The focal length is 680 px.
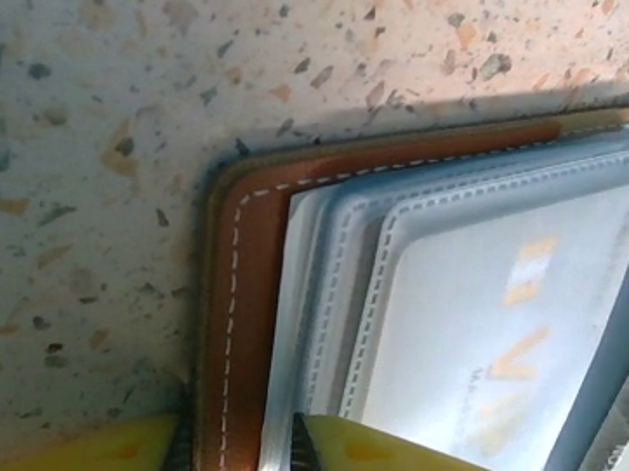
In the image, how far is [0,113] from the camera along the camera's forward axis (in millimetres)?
57

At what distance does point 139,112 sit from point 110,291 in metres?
0.02

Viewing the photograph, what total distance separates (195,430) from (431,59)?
5.6 cm

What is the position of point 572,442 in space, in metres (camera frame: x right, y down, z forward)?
(0.052, 0.042, 0.146)

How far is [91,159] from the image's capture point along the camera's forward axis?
65 millimetres

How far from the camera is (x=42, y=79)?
58 mm

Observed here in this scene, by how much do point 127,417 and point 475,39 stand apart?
0.217ft

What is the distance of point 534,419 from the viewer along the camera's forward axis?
127 mm

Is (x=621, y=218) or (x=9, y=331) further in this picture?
(x=621, y=218)

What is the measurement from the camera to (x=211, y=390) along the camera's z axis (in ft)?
0.28

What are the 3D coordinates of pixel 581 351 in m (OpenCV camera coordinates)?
(0.046, 0.020, 0.124)

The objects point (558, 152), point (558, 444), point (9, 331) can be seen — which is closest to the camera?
point (9, 331)

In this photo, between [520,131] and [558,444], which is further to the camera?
[558,444]

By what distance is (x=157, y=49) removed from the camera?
63 millimetres

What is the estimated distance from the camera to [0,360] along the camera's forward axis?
2.76 inches

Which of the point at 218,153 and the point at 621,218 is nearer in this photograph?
the point at 218,153

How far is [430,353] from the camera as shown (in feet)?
0.32

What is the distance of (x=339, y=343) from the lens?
8.6 centimetres

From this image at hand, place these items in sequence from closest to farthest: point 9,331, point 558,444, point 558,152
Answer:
point 9,331 → point 558,152 → point 558,444

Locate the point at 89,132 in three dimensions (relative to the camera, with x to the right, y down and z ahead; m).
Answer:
(-0.022, -0.010, 0.063)

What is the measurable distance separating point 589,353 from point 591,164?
0.137 ft
